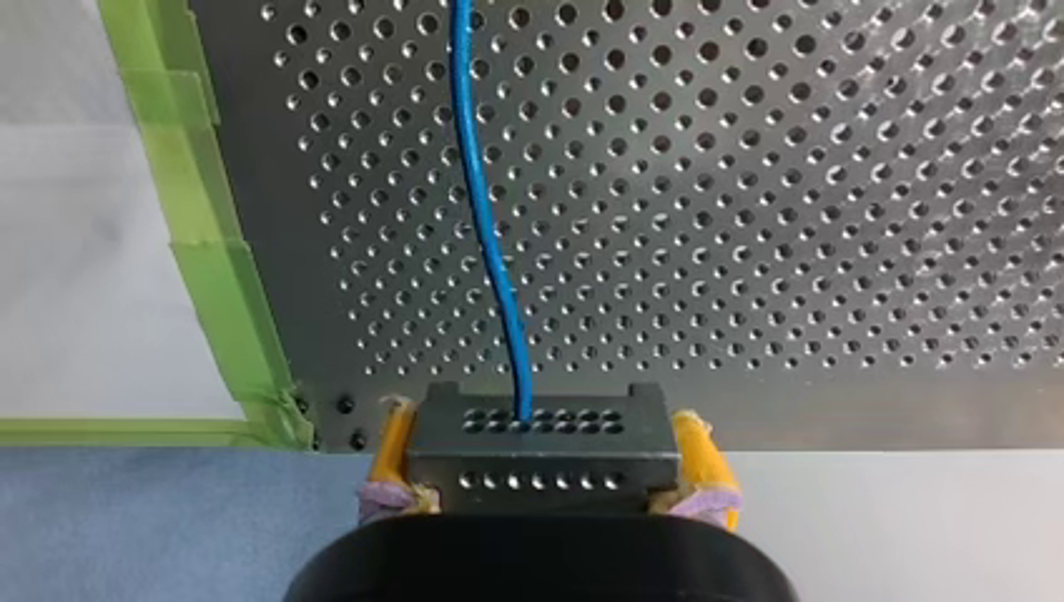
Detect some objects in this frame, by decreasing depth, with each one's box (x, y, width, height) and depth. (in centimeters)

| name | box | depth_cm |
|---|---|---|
| perforated metal sheet | [193, 0, 871, 449] | 36.7 |
| green tape | [0, 0, 314, 449] | 34.6 |

